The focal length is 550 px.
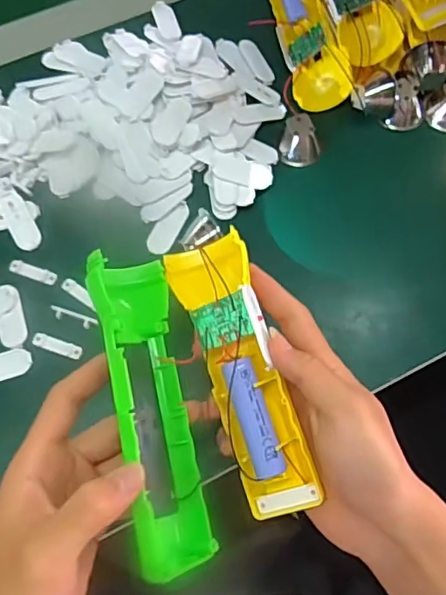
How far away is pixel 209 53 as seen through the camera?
1.605 feet

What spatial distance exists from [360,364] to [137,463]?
0.682ft

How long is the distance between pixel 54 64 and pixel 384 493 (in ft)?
1.42

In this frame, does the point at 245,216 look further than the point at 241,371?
Yes

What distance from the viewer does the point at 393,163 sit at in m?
0.49

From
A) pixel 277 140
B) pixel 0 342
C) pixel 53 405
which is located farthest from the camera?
pixel 277 140

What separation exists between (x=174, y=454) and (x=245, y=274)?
0.349 feet

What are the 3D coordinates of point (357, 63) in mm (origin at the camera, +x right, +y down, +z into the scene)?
(112, -195, 447)

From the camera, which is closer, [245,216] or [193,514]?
[193,514]

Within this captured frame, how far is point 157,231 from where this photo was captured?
43.7 centimetres

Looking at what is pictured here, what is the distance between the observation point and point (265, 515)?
0.31 metres

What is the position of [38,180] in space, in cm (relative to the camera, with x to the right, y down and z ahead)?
(-15.2, -9.7, 45.1)

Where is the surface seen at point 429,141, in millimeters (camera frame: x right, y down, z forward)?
(188, -141, 489)

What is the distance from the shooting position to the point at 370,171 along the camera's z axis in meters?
0.49

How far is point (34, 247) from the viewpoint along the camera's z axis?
0.44 meters

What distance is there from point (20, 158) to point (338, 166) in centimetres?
27.3

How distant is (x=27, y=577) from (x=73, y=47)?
1.396 feet

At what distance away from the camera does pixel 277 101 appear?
0.47 m

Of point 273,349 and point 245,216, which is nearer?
point 273,349

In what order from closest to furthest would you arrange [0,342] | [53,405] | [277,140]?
[53,405]
[0,342]
[277,140]

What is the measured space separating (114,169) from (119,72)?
3.44 inches

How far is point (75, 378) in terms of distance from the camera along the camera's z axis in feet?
0.96

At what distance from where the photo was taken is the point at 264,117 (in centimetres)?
47.3
